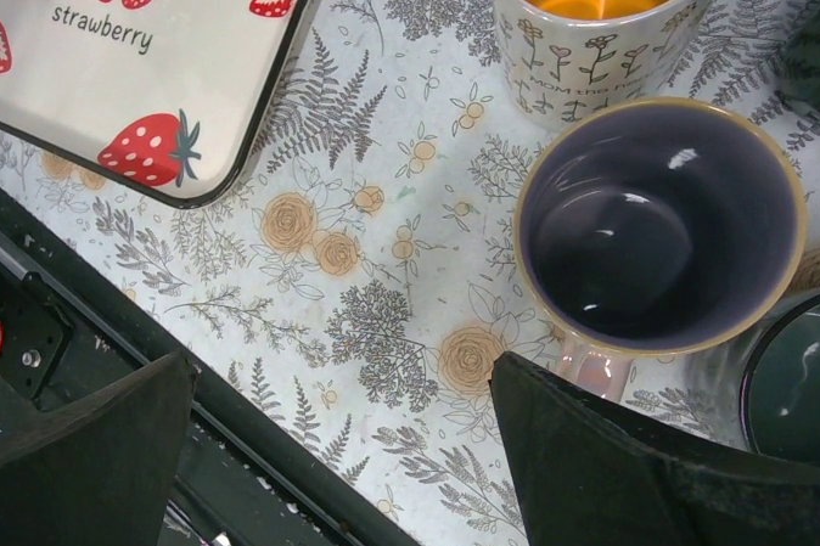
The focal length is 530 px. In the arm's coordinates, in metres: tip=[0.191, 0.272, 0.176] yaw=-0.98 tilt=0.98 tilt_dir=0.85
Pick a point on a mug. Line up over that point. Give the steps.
Mug: at (662, 213)
Spot straight below the gripper: (448, 345)
Error right in the image ≈ 0.111 m
Error up in the image ≈ 0.067 m
Image right, in the arm's axes = (cos(yaw), sin(yaw)) = (cos(-0.98), sin(-0.98)) = (0.557, -0.830)
Image up, in the arm's axes = (-sin(yaw), cos(yaw)) = (0.830, 0.557)
Move = error right * image right + error up * image up = 0.111 * (0.557, -0.830) + 0.067 * (0.830, 0.557) = (0.117, -0.055) m
Goal = tip + move = (0.191, 0.272) + (0.117, -0.055) = (0.308, 0.217) m
Length of the move = sqrt(0.117^2 + (-0.055)^2) = 0.129 m
Lined up to begin with (within 0.02 m)? 0.129 >= 0.02, so no
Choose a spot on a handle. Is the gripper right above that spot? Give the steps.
Handle: at (594, 367)
Spot straight below the gripper: (448, 345)
Error right in the image ≈ 0.071 m
Error up in the image ≈ -0.005 m
Image right, in the arm's axes = (cos(yaw), sin(yaw)) = (cos(-0.98), sin(-0.98)) = (0.557, -0.830)
Image up, in the arm's axes = (-sin(yaw), cos(yaw)) = (0.830, 0.557)
Move = error right * image right + error up * image up = 0.071 * (0.557, -0.830) + (-0.005) * (0.830, 0.557) = (0.035, -0.062) m
Goal = tip + move = (0.191, 0.272) + (0.035, -0.062) = (0.226, 0.210) m
Length of the move = sqrt(0.035^2 + (-0.062)^2) = 0.071 m
Lined up (within 0.02 m)? 0.071 >= 0.02, so no
